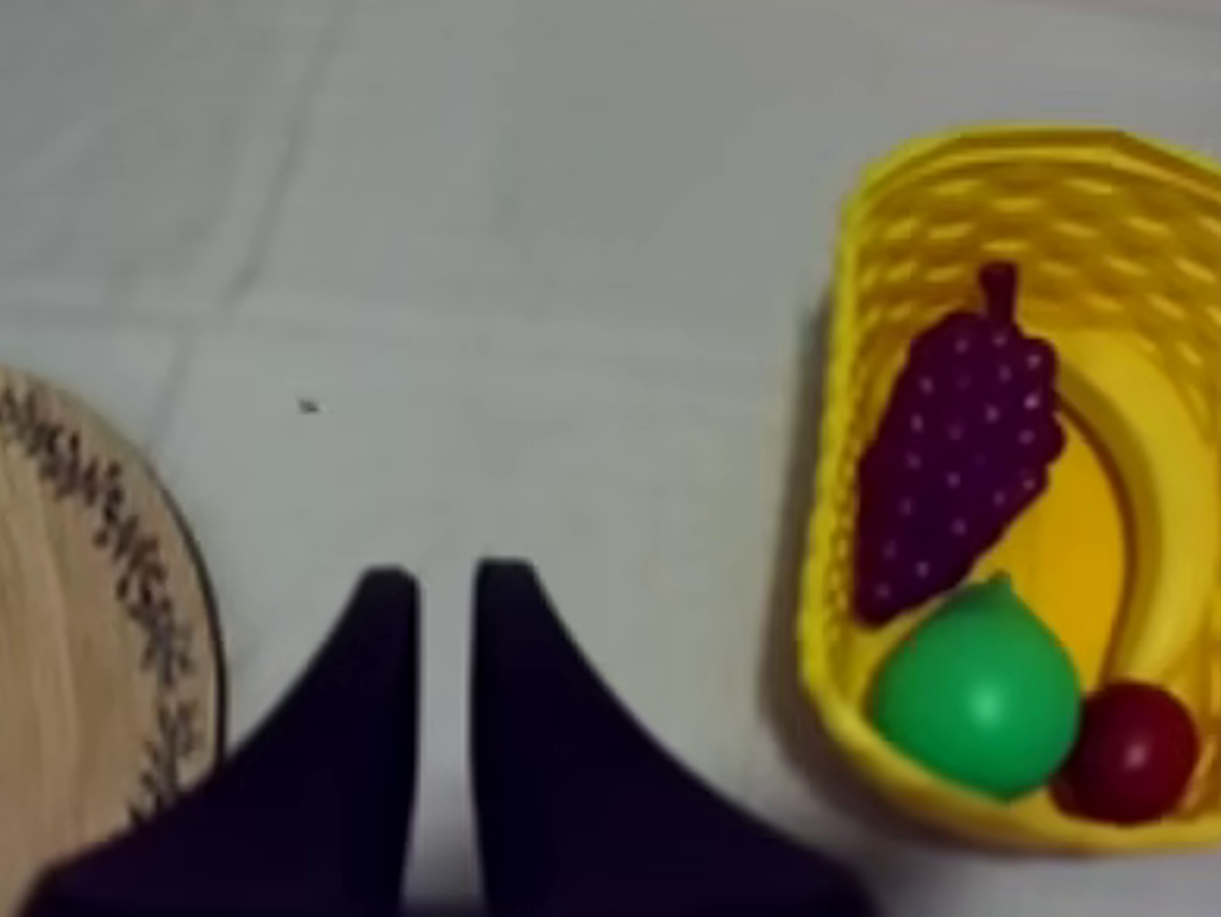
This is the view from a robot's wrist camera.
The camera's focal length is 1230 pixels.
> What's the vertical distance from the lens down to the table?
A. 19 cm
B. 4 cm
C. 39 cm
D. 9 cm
C
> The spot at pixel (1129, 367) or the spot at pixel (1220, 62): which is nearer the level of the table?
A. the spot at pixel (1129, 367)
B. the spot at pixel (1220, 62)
B
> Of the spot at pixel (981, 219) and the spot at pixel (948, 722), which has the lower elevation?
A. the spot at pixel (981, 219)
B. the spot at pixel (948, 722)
A
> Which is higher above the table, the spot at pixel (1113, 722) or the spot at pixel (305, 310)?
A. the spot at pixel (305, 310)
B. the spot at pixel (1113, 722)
B
